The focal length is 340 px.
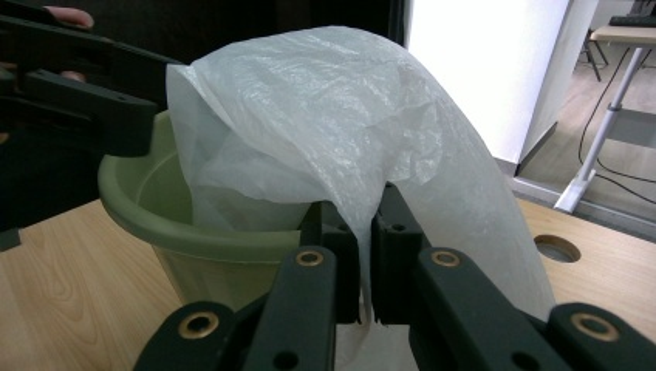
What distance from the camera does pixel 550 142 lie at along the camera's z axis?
2021mm

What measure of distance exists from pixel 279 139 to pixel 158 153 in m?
0.17

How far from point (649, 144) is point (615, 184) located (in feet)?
0.89

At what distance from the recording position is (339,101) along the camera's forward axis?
0.383 ft

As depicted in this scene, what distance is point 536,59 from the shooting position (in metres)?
1.47

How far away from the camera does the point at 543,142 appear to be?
200.8 centimetres

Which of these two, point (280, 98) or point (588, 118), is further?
point (588, 118)

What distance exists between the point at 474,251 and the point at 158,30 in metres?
1.27

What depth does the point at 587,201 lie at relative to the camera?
1.51 m

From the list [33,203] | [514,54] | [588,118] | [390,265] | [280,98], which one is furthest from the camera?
[588,118]

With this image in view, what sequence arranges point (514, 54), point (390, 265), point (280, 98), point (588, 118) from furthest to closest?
point (588, 118)
point (514, 54)
point (280, 98)
point (390, 265)

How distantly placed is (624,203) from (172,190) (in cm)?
192.7

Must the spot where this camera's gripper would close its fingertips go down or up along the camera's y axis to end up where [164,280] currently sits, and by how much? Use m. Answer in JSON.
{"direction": "down", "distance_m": 0.096}

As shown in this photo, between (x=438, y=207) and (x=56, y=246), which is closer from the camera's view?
(x=438, y=207)

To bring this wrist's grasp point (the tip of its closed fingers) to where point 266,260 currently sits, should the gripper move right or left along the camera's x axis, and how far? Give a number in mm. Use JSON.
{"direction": "left", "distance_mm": 31}

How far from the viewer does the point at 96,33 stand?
3.222 ft

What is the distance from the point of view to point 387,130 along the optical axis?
0.12 metres

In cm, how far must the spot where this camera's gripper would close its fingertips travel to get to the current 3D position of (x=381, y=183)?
1.8

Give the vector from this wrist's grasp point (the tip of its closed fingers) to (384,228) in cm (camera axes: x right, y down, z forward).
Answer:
(0.4, 0.1, -3.5)

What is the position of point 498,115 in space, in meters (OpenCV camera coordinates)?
(0.855, -0.353, 1.658)

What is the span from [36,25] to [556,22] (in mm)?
1730

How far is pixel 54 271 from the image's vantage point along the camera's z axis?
0.39 metres

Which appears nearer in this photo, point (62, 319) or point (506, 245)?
point (506, 245)

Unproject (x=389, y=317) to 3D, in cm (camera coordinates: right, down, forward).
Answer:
(1.5, 3.1, 8.0)

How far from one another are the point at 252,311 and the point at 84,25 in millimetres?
224

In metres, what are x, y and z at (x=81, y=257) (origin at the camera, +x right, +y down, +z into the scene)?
(-0.299, 0.087, 0.406)

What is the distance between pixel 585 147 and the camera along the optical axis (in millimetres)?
1948
